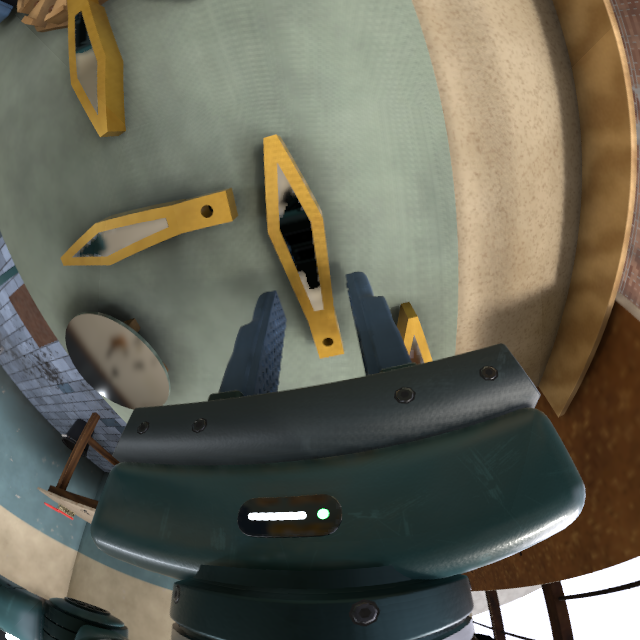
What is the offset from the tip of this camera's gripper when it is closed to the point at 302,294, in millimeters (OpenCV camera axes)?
(-7, -2, 2)

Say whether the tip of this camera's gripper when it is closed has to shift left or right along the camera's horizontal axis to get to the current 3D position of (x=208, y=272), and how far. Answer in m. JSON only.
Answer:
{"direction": "left", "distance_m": 0.066}

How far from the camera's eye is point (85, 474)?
2.161 metres

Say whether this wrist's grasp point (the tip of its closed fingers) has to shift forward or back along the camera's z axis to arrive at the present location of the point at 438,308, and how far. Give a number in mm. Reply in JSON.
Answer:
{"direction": "forward", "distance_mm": 31}

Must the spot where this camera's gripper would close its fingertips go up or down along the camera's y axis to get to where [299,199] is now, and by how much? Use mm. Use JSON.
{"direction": "up", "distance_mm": 45}

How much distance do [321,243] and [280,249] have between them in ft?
0.069

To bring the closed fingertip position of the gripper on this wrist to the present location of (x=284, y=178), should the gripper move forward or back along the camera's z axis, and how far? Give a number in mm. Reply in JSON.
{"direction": "back", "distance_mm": 33}

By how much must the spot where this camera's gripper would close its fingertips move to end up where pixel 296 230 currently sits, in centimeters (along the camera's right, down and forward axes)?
(-0.9, -3.2, -1.8)

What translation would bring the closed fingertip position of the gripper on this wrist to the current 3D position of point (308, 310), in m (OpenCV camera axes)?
(-0.004, 0.007, 0.008)

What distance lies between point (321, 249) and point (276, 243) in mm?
23

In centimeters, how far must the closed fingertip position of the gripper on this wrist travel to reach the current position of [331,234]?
3.7

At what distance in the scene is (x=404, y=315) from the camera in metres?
0.173

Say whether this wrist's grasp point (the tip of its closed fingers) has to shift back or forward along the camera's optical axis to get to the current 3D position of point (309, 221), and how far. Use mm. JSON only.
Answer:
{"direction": "back", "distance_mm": 21}

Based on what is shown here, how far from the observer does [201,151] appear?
4.85 inches

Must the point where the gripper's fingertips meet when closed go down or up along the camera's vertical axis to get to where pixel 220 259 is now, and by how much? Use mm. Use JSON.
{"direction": "up", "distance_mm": 24}

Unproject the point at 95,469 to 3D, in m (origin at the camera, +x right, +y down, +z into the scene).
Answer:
(-2.754, 1.834, 2.340)

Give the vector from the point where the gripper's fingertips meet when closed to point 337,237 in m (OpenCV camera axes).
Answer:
(0.013, -0.034, 0.003)

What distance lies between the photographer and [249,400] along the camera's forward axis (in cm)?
6.8

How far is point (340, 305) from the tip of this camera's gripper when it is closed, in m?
0.032

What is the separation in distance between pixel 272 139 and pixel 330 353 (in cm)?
12.8
